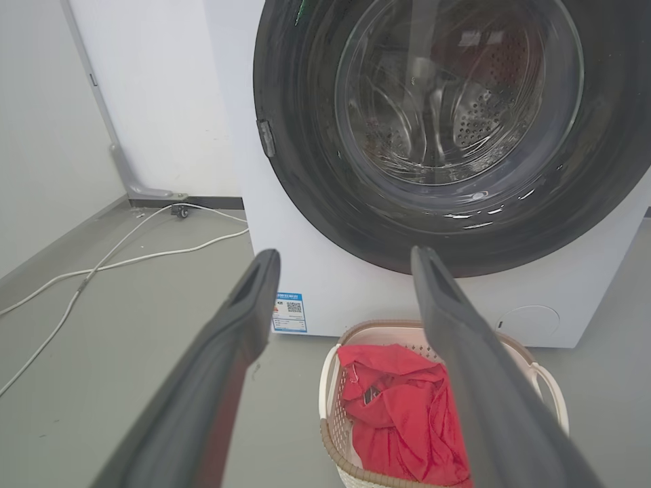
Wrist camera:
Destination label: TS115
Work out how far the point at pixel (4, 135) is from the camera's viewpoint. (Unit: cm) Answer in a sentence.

The camera is separated from the point at pixel (4, 135) by 84.2cm.

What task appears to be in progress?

Handling laundry at a washing machine

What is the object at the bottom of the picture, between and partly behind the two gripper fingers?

It is a laundry basket.

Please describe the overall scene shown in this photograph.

A white front-loading washing machine with a dark round door stands on a grey floor. A light-coloured basket holding red fabric sits in front of it, and two grey gripper fingers extend into view from the bottom. Pale cables run across the floor on the left, near a white wall.

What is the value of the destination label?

TS115

